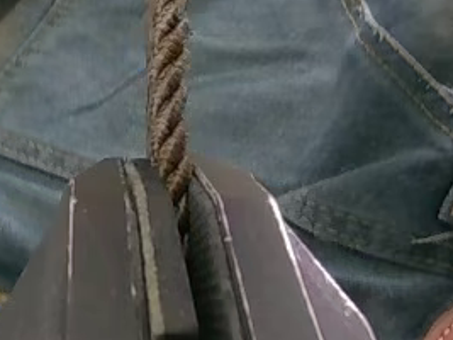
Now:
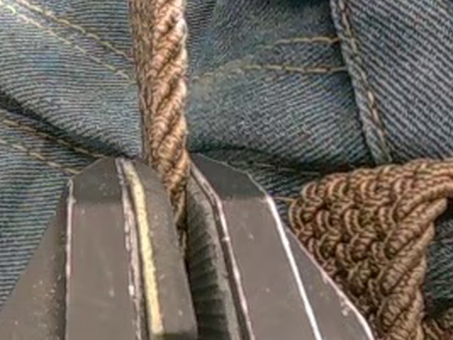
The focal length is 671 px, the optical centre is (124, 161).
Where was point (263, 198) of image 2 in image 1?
on the gripper
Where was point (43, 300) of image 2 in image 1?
on the gripper
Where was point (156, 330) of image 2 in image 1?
on the gripper
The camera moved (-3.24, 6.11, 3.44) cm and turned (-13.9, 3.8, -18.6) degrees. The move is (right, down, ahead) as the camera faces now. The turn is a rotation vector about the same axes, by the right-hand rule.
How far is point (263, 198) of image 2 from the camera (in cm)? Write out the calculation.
Same point in image 1: it moves with the camera, so can't triangulate
Depth by eye: about 7.5 cm
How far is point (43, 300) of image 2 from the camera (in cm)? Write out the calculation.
Same point in image 1: it moves with the camera, so can't triangulate
Depth by eye: about 6.5 cm
